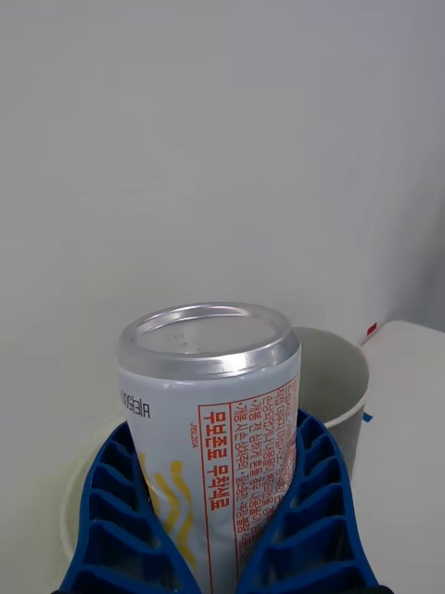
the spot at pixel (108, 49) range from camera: 325 mm
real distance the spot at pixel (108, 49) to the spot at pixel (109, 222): 154 mm
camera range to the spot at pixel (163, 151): 388 mm
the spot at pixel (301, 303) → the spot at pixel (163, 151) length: 357 mm
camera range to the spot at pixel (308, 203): 563 mm
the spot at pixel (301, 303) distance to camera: 632 mm
